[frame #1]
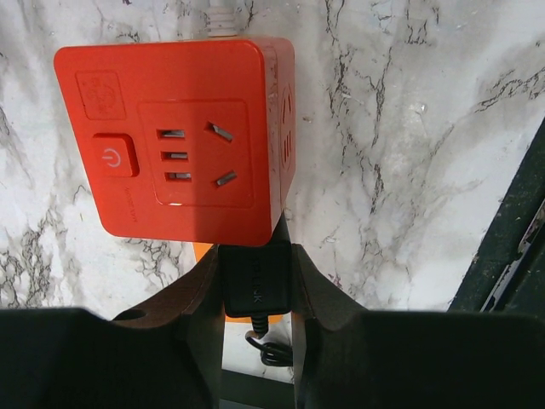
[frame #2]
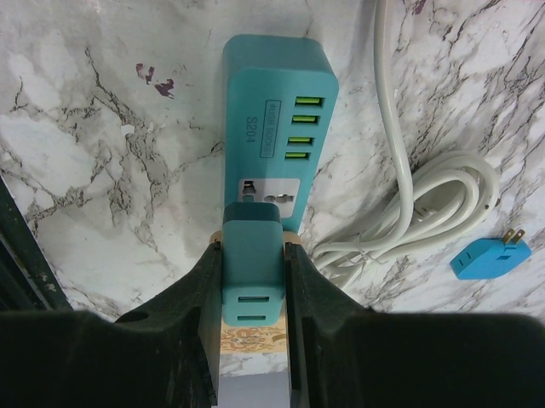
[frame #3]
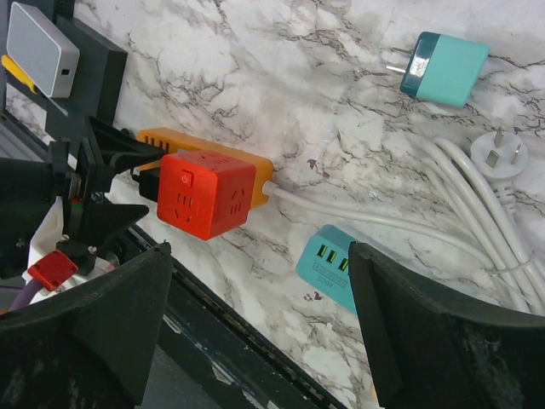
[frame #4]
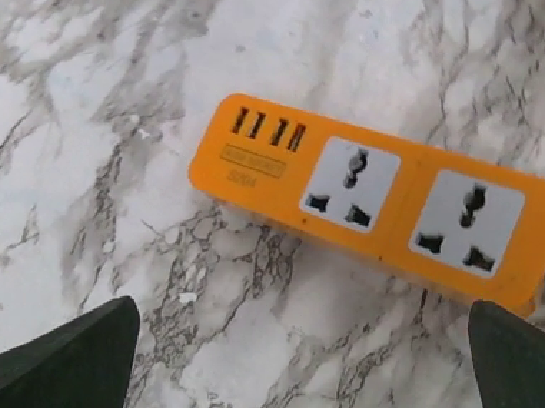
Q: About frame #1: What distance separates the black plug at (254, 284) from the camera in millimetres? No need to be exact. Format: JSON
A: {"answer_mm": 124}
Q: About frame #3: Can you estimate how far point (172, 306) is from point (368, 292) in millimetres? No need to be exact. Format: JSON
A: {"answer_mm": 403}
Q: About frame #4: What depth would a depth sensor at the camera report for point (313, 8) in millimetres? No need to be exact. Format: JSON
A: {"answer_mm": 301}
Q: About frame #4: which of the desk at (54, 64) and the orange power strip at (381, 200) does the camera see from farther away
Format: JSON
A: {"answer": "desk"}
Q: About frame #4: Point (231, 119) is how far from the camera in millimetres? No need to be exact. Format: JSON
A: {"answer_mm": 269}
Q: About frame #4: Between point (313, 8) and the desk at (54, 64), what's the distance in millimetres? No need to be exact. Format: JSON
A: {"answer_mm": 138}
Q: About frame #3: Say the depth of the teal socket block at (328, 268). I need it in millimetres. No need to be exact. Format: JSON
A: {"answer_mm": 295}
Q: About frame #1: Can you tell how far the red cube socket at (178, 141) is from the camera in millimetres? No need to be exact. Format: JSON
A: {"answer_mm": 92}
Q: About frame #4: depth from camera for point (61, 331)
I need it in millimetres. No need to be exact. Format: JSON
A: {"answer_mm": 121}
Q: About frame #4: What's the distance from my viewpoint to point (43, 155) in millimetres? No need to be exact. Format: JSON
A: {"answer_mm": 299}
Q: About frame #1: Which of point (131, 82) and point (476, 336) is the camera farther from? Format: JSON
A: {"answer": "point (131, 82)"}
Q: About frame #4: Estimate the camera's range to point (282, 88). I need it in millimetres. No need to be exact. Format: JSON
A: {"answer_mm": 296}
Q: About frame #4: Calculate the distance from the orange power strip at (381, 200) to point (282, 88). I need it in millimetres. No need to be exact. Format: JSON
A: {"answer_mm": 102}
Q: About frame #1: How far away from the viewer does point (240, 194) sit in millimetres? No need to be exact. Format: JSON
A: {"answer_mm": 97}
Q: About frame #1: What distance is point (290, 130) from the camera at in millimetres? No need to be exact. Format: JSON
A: {"answer_mm": 137}
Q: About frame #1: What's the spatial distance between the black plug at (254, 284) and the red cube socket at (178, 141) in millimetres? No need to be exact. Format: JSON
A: {"answer_mm": 60}
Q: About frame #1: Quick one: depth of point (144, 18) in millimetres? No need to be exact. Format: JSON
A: {"answer_mm": 164}
